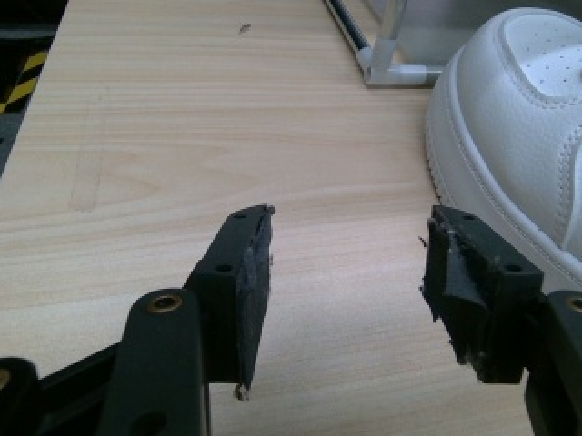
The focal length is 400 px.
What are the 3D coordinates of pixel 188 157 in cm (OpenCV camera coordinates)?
(-4.6, -2.8, 18.3)

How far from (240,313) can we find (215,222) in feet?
0.292

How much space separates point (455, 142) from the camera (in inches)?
6.50

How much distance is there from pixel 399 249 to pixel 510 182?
0.048m

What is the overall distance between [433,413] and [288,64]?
8.05 inches

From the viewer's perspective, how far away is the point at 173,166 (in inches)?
7.01

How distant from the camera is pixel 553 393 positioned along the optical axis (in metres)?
0.063

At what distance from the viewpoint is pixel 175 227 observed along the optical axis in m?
0.156

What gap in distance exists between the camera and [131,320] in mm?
65

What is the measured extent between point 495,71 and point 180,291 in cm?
15.2

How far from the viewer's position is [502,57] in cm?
15.8

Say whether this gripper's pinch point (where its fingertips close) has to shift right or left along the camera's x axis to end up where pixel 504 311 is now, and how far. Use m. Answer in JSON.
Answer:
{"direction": "right", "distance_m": 0.023}

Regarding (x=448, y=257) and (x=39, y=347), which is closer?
(x=448, y=257)

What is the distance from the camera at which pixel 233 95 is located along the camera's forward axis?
0.218 meters

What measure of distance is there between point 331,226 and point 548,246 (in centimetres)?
7.8

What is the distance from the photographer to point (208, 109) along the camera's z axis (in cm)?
20.7

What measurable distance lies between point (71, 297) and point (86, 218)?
34 millimetres

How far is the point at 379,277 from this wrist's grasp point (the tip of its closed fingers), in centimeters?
4.1

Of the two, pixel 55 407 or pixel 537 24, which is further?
pixel 537 24

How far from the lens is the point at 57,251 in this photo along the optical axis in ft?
0.477

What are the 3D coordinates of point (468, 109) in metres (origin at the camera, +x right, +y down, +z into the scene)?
(0.075, -0.046, 0.162)

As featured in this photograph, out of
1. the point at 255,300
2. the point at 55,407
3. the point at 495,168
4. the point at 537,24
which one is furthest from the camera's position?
the point at 537,24

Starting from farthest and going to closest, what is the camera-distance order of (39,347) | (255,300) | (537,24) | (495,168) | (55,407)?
(537,24)
(495,168)
(39,347)
(255,300)
(55,407)

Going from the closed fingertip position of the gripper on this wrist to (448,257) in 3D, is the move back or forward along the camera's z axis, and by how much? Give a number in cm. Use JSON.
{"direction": "back", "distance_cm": 2.7}

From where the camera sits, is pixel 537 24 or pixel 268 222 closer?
pixel 268 222

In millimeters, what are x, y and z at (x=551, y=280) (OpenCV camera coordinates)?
(86, 21, 124)

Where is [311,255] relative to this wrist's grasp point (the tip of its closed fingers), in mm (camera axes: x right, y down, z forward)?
(-9, 7, 39)
